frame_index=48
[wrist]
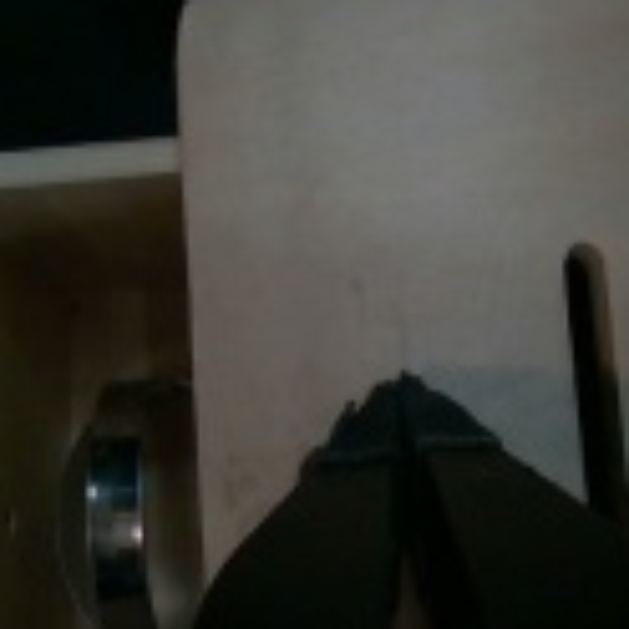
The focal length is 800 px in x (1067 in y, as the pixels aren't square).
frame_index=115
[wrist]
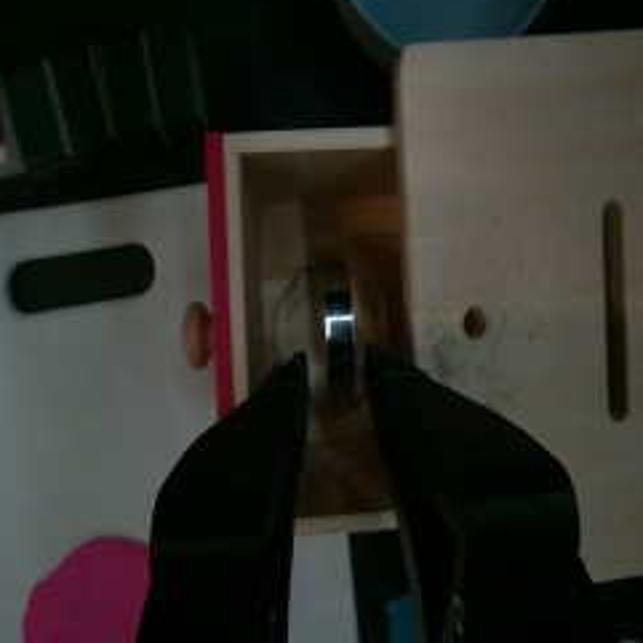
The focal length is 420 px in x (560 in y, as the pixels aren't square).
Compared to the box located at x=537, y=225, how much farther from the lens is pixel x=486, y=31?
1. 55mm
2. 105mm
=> 2
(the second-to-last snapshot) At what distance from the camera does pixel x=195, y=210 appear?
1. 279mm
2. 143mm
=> 2
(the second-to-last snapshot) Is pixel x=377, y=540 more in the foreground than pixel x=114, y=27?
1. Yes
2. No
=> 1
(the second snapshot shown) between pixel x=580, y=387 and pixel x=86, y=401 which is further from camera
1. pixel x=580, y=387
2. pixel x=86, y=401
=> 2
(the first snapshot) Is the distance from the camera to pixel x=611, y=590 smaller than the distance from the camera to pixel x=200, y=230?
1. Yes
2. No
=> 1
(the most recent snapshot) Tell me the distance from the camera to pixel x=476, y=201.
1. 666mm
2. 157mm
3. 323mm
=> 2
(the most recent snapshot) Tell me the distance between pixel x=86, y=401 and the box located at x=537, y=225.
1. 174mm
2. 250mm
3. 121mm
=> 2
